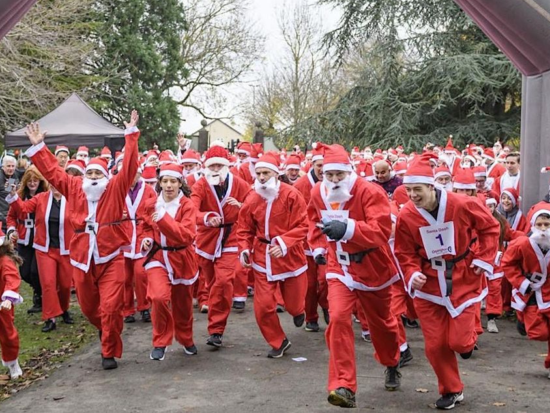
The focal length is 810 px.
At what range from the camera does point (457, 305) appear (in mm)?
6320

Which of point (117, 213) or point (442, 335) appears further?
point (117, 213)

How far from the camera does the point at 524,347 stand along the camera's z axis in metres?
9.03

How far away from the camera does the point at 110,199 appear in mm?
8063

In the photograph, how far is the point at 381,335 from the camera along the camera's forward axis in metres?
6.89

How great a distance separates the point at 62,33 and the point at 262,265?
1865 centimetres

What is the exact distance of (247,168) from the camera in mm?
14007

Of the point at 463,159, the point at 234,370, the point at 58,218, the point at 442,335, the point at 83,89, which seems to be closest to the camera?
the point at 442,335

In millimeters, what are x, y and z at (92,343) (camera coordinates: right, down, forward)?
(-2129, 1594, 9377)

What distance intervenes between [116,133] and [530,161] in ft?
37.6

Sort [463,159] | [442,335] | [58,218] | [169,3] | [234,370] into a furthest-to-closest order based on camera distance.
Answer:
[169,3]
[463,159]
[58,218]
[234,370]
[442,335]

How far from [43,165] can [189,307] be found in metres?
2.08

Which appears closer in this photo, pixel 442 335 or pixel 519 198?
pixel 442 335

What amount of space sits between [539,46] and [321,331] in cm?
428

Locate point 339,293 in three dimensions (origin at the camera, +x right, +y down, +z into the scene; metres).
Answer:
(0.54, 0.72, 6.73)

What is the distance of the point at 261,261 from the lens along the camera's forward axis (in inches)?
343

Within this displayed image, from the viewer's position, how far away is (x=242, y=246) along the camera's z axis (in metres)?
8.51

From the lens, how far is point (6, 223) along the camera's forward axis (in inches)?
414

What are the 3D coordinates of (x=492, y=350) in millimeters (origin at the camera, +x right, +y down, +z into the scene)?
(2361, 1554, 8858)

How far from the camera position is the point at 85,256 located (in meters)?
7.92

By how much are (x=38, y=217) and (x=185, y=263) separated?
9.55 feet

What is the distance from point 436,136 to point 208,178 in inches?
794

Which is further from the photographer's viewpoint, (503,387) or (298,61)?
(298,61)
